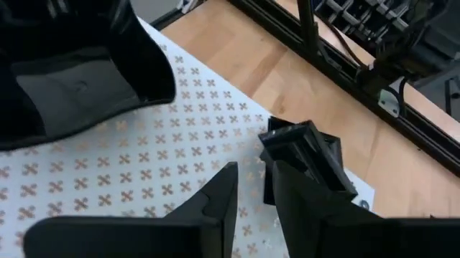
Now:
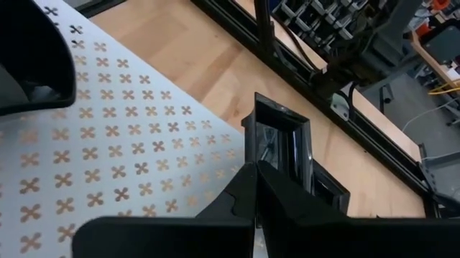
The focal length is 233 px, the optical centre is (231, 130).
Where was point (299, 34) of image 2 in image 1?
[346, 29]
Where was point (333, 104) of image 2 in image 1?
[381, 100]
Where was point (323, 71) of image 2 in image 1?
[370, 67]
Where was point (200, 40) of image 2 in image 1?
[247, 44]
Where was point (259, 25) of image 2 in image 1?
[303, 26]
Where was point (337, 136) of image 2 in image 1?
[385, 133]
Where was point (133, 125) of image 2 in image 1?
[206, 117]
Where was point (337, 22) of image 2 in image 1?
[390, 12]
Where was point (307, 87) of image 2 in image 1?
[353, 84]
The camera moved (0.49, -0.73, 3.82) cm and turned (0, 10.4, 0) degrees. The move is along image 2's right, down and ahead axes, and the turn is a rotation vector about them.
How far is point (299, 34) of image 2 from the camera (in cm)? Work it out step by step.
Match in image 1: (346, 29)
Lens distortion: small
Corrected for the turn = (346, 29) rotated by (0, -10.4, 0) degrees = (297, 36)
Parallax in x = 297 - 299 = -2 px, too small to triangulate
Estimated depth ≈ 195.2 cm
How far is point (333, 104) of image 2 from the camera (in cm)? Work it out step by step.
Match in image 1: (381, 100)
Lens distortion: small
Corrected for the turn = (381, 100) rotated by (0, -10.4, 0) degrees = (327, 103)
Parallax in x = 327 - 333 = -6 px, too small to triangulate
Estimated depth ≈ 47.5 cm
